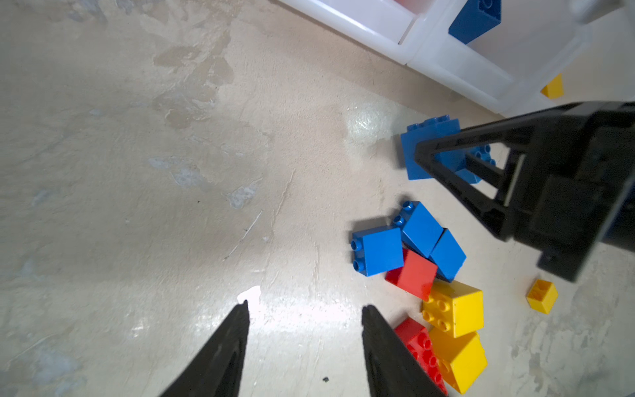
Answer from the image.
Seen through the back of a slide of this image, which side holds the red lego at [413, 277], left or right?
Left.
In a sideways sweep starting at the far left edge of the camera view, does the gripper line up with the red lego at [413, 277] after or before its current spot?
After.
